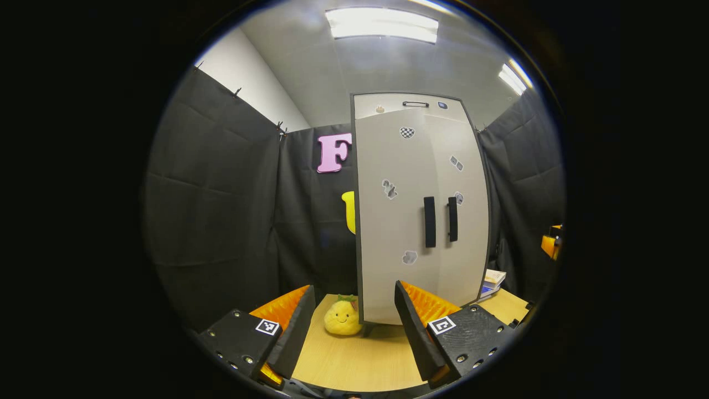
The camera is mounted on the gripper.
- the yellow plush toy @ (342, 318) depth (from camera) (millimeters): 573
- pixel (238, 272) compared to pixel (319, 201), nearer: pixel (238, 272)
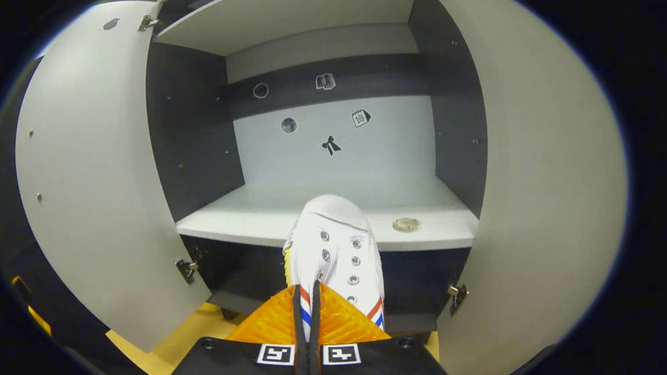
- the white canvas sneaker @ (332, 244) depth (from camera) (millimeters): 155
- pixel (396, 85) compared to pixel (292, 290), nearer: pixel (292, 290)
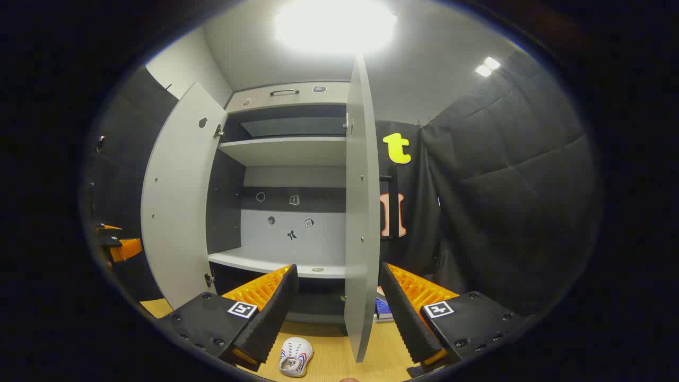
- the cabinet @ (286, 159) depth (from camera) (millimeters): 657
- pixel (455, 170) compared to pixel (273, 244), nearer: pixel (273, 244)
